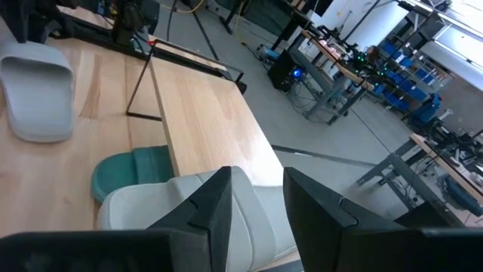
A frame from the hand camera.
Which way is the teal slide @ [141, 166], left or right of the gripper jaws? Left
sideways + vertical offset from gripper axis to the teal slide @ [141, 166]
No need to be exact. 7 in to the left and 5 in down
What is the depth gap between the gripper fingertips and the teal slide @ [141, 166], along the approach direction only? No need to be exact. 10 in
